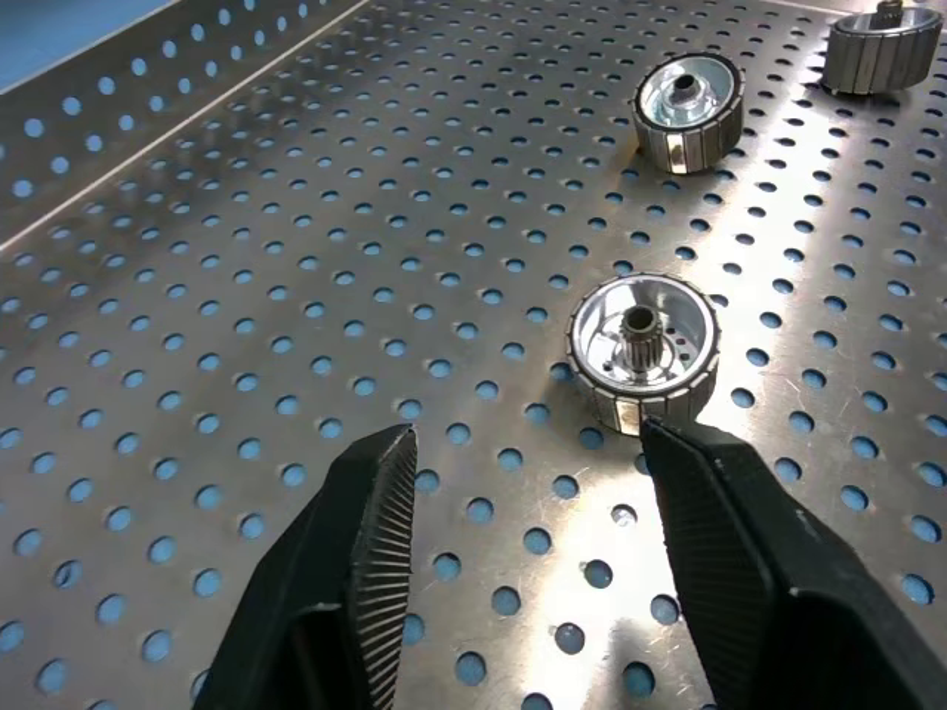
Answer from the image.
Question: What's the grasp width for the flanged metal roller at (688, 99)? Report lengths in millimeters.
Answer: I'd say 41 mm.

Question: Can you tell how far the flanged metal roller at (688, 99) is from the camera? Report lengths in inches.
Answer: The flanged metal roller at (688, 99) sits about 8.9 in away.

